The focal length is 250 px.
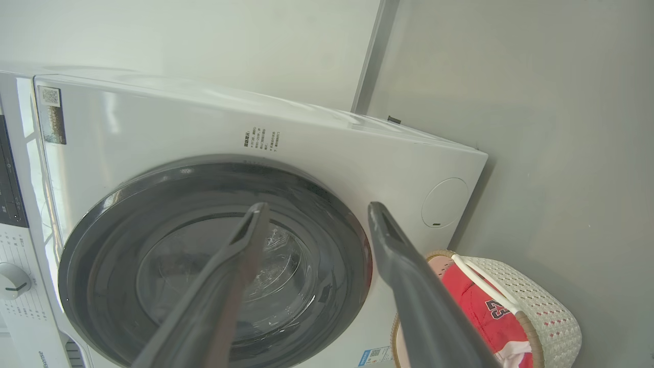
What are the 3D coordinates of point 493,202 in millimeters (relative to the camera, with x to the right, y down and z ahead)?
(325, -6, 486)

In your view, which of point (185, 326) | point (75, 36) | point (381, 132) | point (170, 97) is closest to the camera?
point (185, 326)

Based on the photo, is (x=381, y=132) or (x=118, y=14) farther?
(x=118, y=14)

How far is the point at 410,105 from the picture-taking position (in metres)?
0.776

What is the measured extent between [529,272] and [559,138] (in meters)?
0.222

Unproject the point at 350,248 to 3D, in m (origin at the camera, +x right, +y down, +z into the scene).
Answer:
(0.039, 0.074, 0.429)

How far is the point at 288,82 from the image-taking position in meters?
0.835

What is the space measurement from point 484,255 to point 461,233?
7.0 cm

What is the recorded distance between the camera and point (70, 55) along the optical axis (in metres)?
0.651

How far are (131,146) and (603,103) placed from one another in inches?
25.03

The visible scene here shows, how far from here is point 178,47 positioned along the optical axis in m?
0.714

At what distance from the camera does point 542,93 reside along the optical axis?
40.6 cm

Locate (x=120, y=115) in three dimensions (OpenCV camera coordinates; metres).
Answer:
(-0.252, -0.110, 0.297)

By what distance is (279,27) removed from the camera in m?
0.760

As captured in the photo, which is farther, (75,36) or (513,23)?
(75,36)

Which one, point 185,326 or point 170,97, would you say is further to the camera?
point 170,97

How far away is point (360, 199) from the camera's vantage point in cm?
42.8

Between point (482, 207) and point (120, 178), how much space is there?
2.034ft

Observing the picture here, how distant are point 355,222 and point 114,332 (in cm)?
43.1

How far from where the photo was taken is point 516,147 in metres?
0.446

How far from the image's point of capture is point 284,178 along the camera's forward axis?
0.357 m

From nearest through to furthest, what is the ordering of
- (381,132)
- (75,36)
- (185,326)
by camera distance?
(185,326) → (381,132) → (75,36)

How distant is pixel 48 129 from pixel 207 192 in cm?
19.3
